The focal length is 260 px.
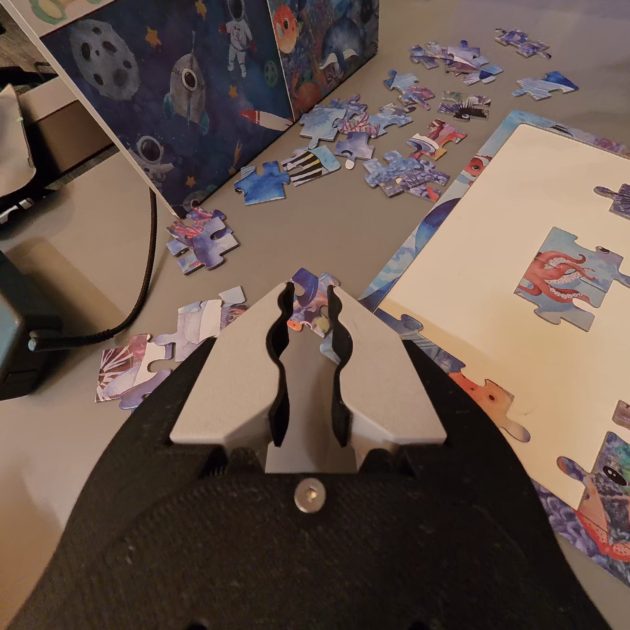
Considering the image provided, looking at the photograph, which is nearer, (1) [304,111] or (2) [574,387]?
(2) [574,387]

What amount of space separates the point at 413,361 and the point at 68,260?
26.5cm

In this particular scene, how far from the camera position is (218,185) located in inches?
9.06

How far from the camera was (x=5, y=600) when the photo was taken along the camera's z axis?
0.13 meters

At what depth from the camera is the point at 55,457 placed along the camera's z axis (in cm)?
15.4

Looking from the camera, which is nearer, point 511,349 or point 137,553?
point 137,553

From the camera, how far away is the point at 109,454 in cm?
6.0

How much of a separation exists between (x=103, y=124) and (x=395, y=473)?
9.12 inches

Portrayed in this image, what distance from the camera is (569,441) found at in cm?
14.5

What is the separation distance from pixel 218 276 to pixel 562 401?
234mm

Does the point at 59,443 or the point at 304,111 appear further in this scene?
the point at 304,111

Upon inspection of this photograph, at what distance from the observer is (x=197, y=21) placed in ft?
0.55

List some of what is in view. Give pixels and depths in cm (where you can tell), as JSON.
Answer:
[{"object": "puzzle tray", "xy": [477, 211], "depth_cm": 20.9}, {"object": "picture-covered puzzle box", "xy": [170, 102], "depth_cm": 17.6}, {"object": "black cable", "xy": [146, 272]}]

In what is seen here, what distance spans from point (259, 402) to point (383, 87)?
34.7 cm

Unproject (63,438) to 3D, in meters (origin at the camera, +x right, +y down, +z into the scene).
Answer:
(-0.150, 0.074, 0.157)

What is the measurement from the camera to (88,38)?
136 mm

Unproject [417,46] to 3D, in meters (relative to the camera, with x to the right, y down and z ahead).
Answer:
(0.119, -0.309, 0.305)

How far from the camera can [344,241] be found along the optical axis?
0.20 m
